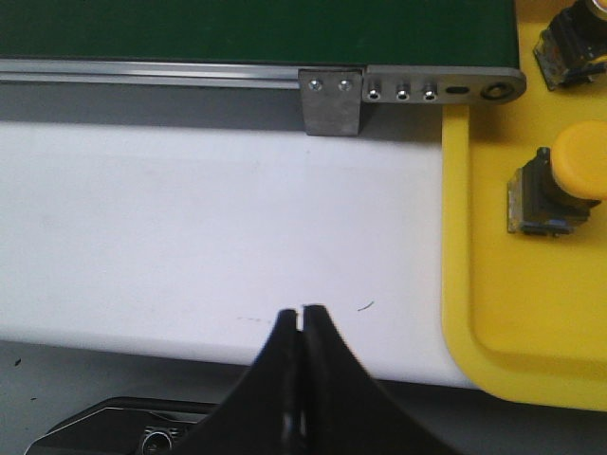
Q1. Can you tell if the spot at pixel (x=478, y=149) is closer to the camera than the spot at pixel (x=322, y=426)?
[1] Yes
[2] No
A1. [2] No

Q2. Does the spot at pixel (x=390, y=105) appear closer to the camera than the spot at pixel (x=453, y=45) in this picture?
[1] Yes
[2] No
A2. [2] No

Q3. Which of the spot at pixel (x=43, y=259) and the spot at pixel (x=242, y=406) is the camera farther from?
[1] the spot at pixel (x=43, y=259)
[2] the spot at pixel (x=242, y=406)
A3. [1] the spot at pixel (x=43, y=259)

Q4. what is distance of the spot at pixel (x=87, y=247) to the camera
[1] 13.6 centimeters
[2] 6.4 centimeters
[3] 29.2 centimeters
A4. [3] 29.2 centimeters

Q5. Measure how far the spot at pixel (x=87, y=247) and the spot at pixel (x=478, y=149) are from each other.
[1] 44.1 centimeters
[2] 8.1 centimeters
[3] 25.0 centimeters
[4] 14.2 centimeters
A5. [3] 25.0 centimeters

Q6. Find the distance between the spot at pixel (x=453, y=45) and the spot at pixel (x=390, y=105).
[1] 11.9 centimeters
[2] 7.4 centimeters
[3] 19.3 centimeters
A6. [2] 7.4 centimeters

